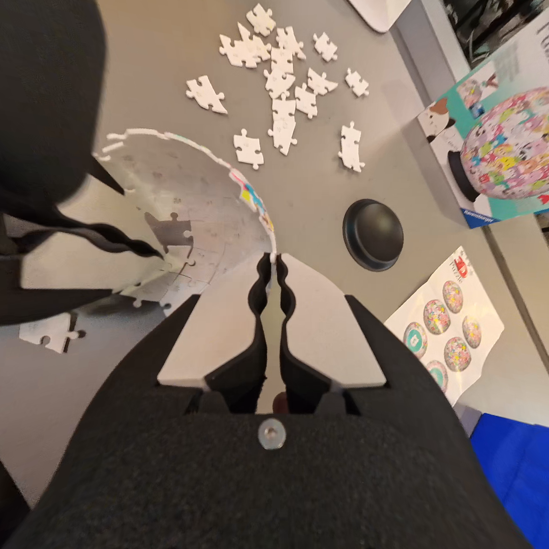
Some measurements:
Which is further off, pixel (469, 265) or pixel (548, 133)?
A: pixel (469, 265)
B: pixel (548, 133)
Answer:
A
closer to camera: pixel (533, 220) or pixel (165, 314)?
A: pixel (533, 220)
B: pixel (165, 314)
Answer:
B
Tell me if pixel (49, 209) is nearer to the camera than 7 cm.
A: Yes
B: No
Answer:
B
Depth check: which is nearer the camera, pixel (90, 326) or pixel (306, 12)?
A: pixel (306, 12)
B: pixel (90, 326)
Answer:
B
